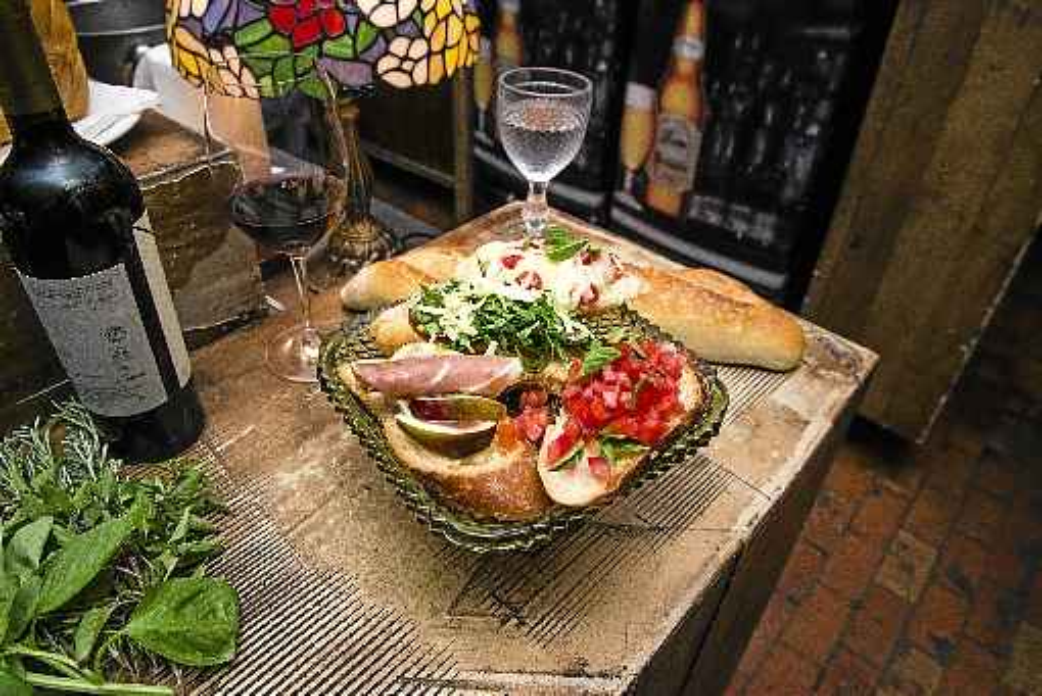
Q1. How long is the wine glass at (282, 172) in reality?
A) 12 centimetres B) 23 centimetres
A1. B

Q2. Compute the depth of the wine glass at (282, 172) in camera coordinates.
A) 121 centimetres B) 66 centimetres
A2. B

